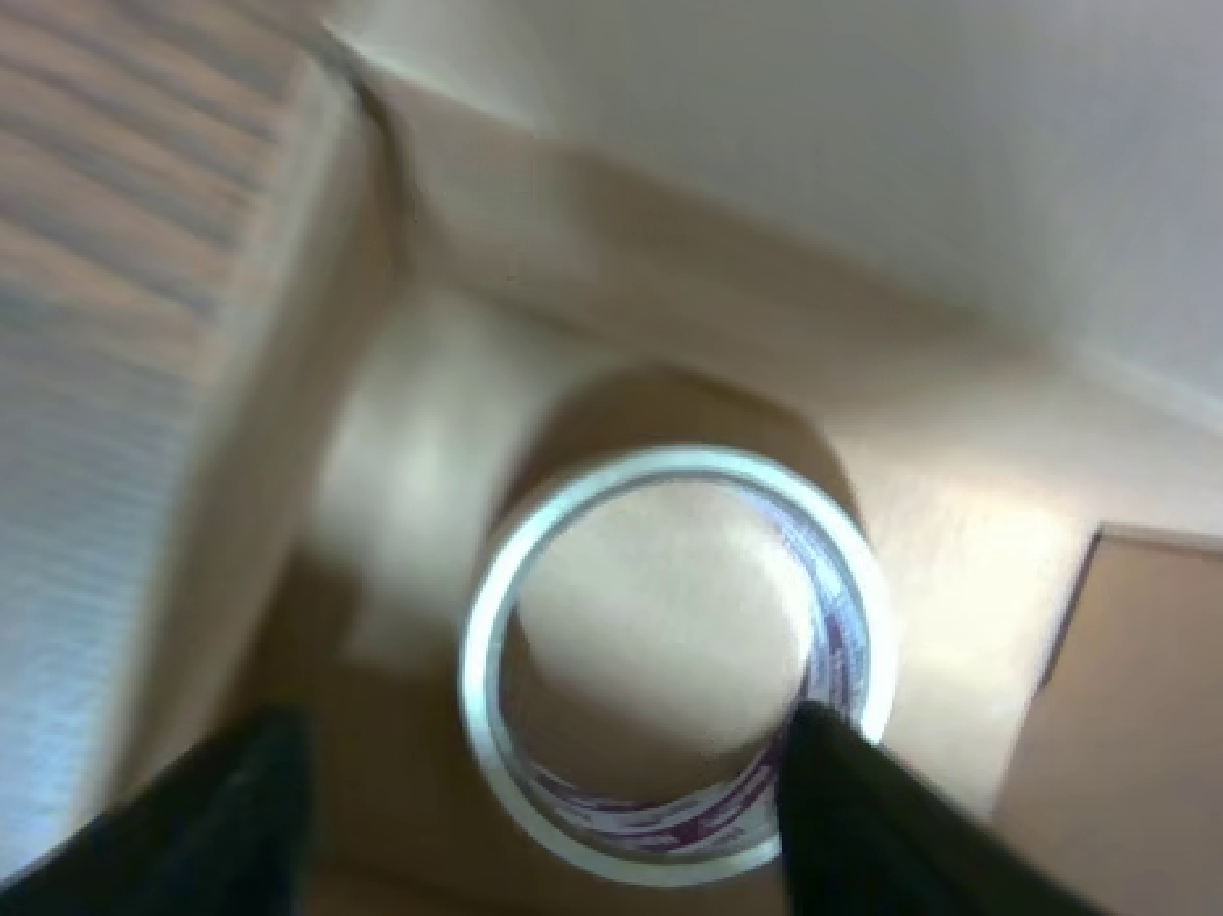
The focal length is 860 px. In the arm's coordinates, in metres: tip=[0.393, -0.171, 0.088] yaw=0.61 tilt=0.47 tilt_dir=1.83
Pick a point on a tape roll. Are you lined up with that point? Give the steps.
Tape roll: at (683, 841)
Spot straight below the gripper: (469, 611)
Error right in the image ~ 0.047 m
Error up in the image ~ -0.053 m
Image right, in the arm's axes = (cos(yaw), sin(yaw)) = (cos(0.61), sin(0.61)) = (0.820, 0.573)
Image up, in the arm's axes = (-sin(yaw), cos(yaw)) = (-0.573, 0.820)
Move = error right * image right + error up * image up = 0.047 * (0.820, 0.573) + (-0.053) * (-0.573, 0.820) = (0.069, -0.017) m
Goal = tip + move = (0.393, -0.171) + (0.069, -0.017) = (0.462, -0.188) m
Length of the move = sqrt(0.069**2 + (-0.017)**2) = 0.071 m
Lined up (within 0.02 m)? 0.071 >= 0.02, so no
